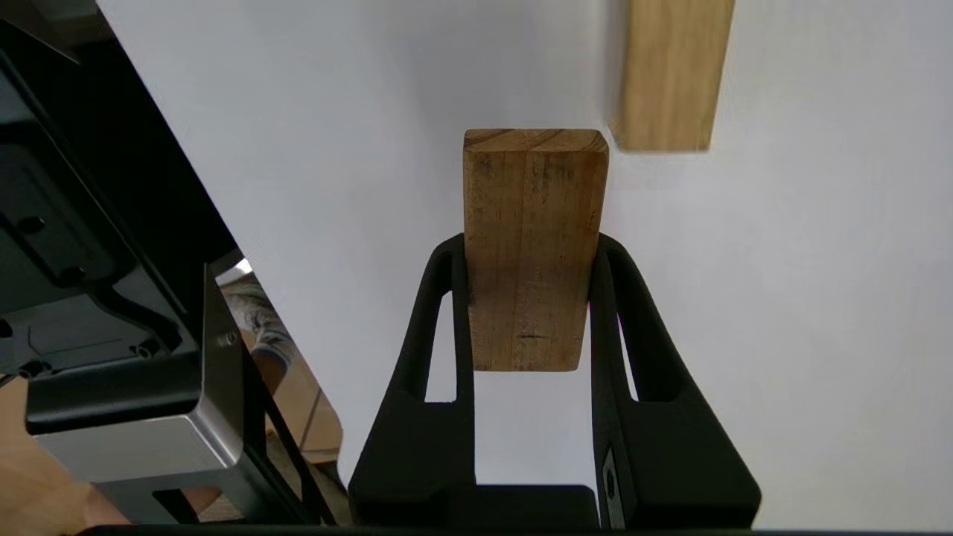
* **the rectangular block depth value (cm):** 11.9
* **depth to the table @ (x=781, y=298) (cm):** 25.4
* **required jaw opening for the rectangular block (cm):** 3.2
